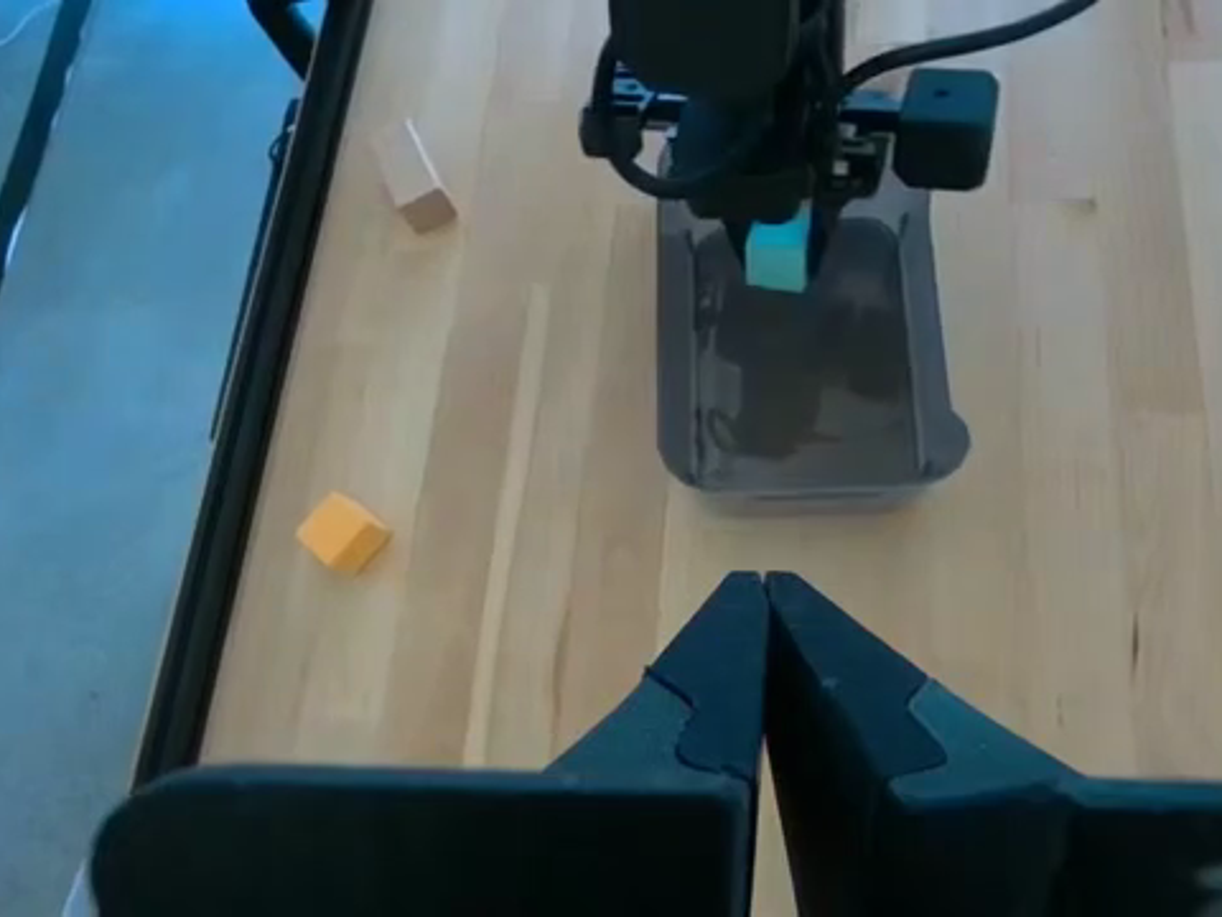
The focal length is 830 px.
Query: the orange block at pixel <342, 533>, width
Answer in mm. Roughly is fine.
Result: roughly 38 mm
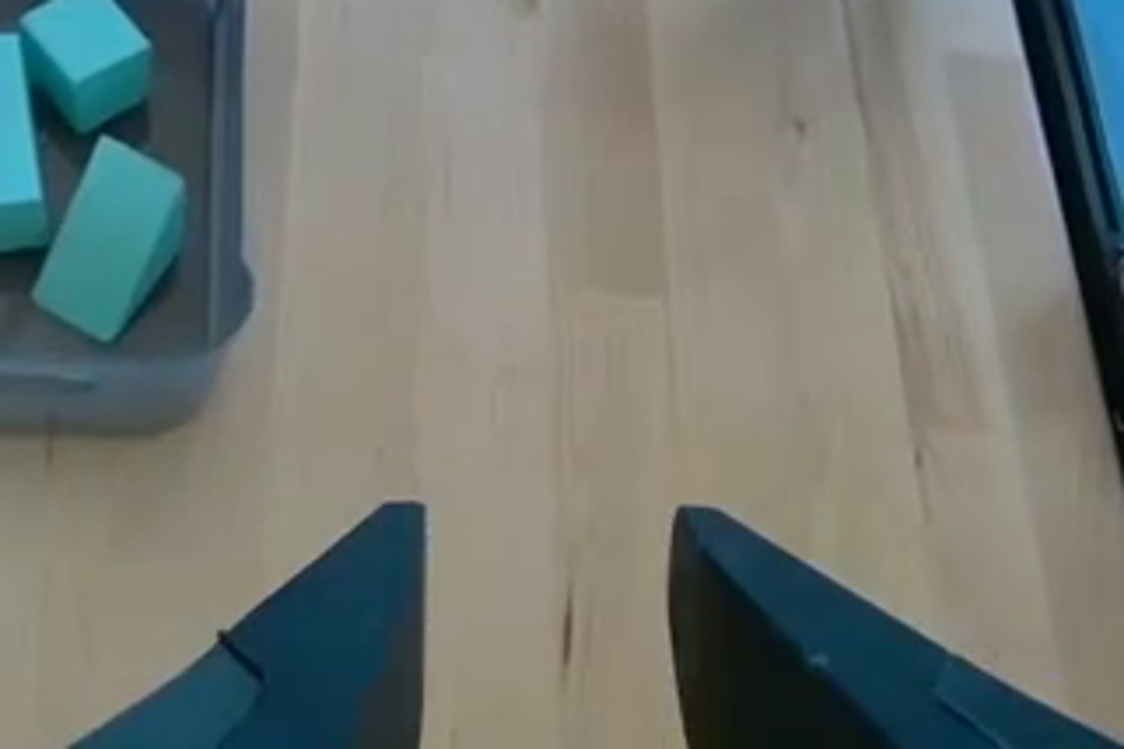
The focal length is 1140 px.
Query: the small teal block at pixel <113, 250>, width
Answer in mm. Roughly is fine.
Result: roughly 33 mm
